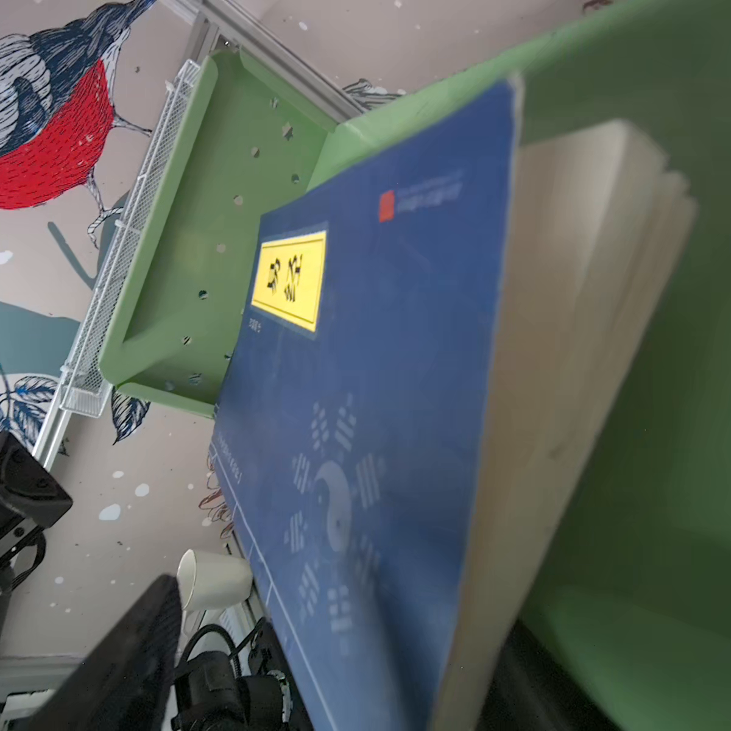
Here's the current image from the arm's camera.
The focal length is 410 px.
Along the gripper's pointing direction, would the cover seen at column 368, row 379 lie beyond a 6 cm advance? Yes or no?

No.

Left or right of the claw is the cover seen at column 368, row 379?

Right, judging by the image.

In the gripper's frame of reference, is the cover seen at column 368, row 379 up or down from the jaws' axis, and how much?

Go 3.5 cm up.

